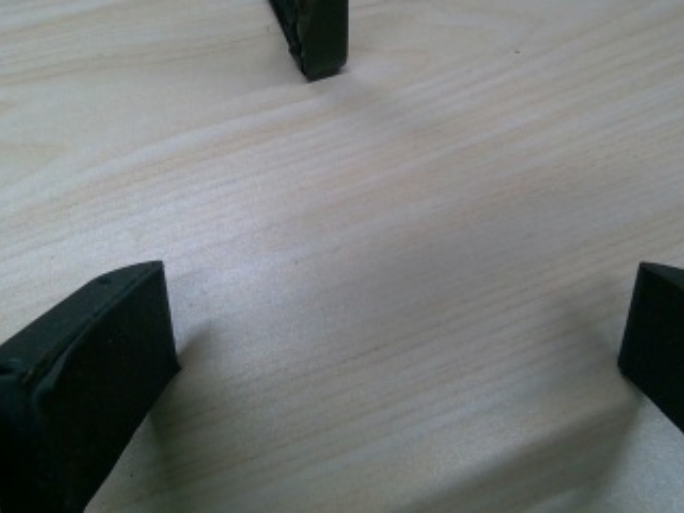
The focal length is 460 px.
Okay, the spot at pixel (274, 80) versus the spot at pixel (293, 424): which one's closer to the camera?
The spot at pixel (293, 424).

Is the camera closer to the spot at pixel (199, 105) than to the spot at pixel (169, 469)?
No.

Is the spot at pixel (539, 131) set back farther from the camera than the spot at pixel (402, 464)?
Yes.

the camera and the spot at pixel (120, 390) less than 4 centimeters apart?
No.

